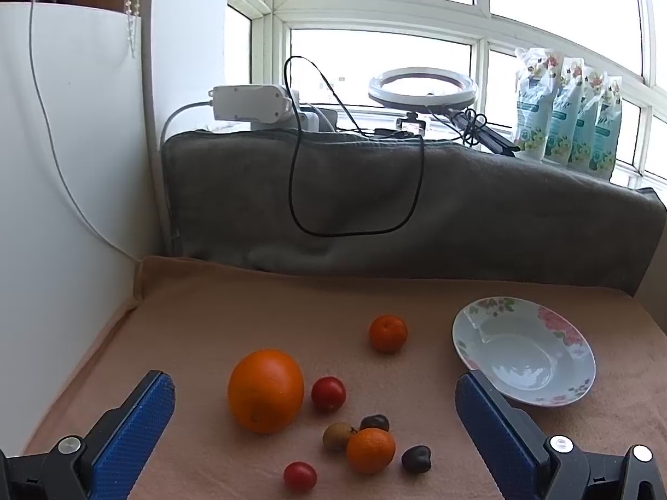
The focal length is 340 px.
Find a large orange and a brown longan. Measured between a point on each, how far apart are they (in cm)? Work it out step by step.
Large orange: at (266, 390), depth ≈ 24.3 cm
Brown longan: at (337, 435), depth ≈ 24.3 cm
Offset in the image plane ≈ 6.7 cm
Depth offset = 24.3 - 24.3 = 0.0 cm
Distance = √(offset in the image plane² + depth offset²) = √(6.7² + 0.0²) = 6.7 cm
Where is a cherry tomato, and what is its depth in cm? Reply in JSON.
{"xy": [299, 475], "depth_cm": 20.8}
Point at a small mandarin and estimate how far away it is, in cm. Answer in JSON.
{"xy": [370, 449], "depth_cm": 21.8}
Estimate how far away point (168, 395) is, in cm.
10.2
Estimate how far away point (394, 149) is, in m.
0.377
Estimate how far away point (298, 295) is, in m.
0.433
